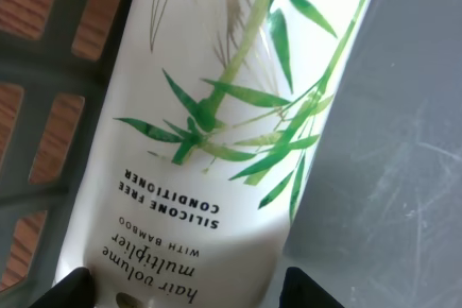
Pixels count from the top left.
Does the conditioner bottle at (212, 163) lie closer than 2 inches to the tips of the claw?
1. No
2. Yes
2
